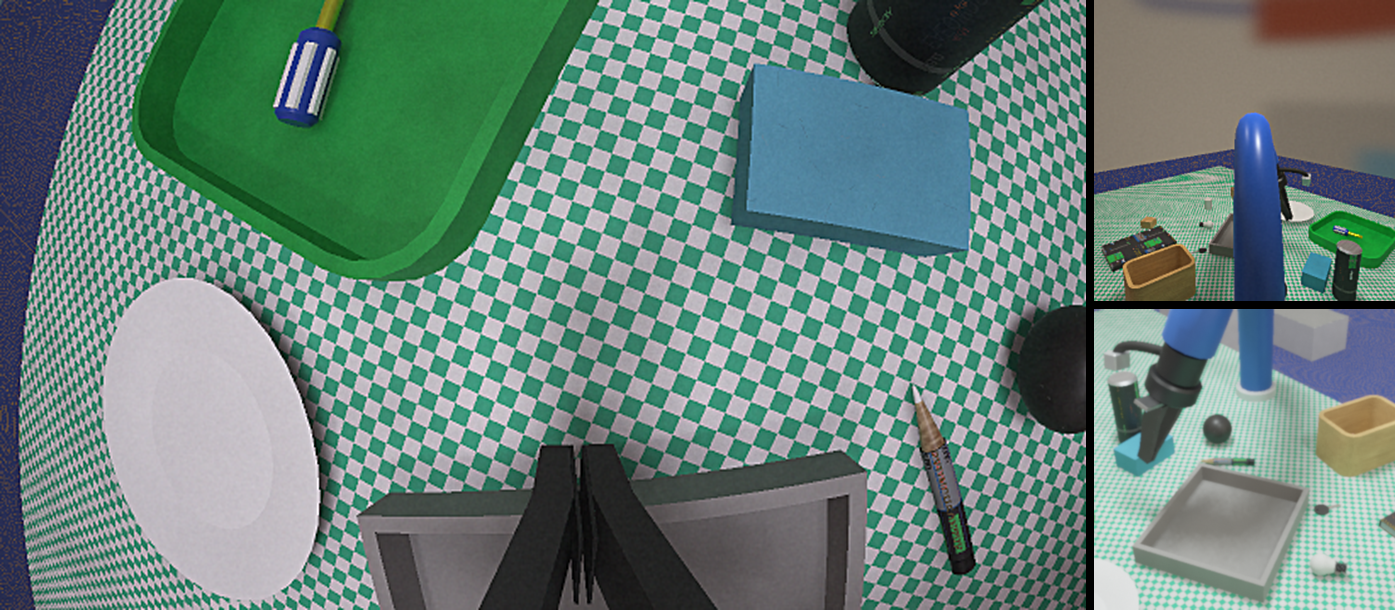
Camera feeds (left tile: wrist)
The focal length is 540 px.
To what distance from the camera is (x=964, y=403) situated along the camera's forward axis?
189 mm

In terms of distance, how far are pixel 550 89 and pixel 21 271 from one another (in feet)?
9.041

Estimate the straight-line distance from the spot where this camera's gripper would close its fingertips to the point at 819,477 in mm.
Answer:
113

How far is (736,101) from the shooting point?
210mm

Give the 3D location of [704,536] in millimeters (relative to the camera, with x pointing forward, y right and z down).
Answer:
(212, 70, 101)

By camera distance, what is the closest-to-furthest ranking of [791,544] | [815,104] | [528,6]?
[815,104] → [791,544] → [528,6]

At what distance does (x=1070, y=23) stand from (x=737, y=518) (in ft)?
1.091

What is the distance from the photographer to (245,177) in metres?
0.257

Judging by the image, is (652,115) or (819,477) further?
(652,115)

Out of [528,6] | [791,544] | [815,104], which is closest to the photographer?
[815,104]

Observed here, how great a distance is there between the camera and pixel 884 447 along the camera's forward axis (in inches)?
7.80

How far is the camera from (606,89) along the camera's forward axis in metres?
0.221

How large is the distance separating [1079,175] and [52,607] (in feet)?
2.987

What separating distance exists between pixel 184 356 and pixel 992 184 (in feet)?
1.437

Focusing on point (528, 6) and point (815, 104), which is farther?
point (528, 6)

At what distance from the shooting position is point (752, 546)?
0.207 metres

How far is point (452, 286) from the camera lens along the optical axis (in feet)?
0.774

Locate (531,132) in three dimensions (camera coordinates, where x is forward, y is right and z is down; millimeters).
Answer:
(228, -5, -76)

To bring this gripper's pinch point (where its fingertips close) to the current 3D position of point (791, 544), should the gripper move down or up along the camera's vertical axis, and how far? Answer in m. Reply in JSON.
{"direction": "down", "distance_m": 0.064}

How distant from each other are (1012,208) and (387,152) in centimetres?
30.1

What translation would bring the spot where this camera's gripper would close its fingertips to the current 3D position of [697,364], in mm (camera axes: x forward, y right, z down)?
(89, 56, -18)

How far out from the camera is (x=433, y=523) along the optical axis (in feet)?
0.673

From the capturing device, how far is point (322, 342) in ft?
0.821

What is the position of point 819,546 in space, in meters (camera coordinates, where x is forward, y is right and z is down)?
(0.201, 0.124, 0.108)

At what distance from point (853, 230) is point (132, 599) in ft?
1.748

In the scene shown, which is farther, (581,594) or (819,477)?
(581,594)
